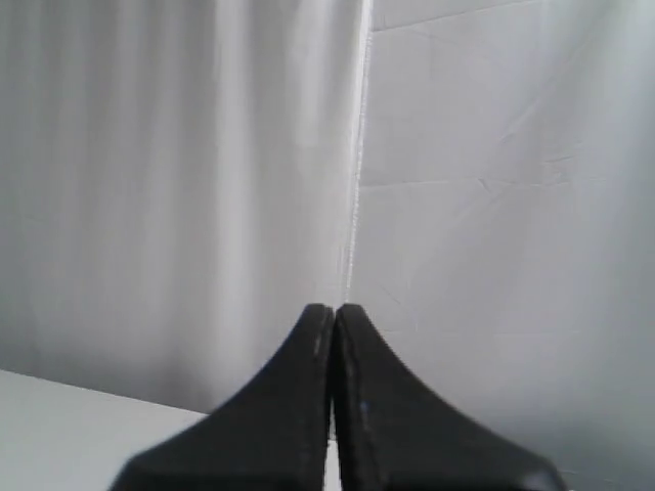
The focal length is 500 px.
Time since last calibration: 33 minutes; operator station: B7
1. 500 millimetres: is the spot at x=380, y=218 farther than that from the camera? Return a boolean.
true
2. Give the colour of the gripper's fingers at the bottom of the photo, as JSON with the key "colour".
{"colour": "black"}
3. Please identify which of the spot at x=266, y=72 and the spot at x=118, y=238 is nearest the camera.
the spot at x=266, y=72
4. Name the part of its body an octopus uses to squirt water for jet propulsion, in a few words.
Its siphon, or funnel
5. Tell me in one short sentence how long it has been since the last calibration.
It has been 33 minutes since the last calibration.
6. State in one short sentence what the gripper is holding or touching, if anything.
The gripper isn't holding anything.
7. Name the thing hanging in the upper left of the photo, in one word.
Curtain
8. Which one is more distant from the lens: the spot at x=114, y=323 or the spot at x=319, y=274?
the spot at x=114, y=323
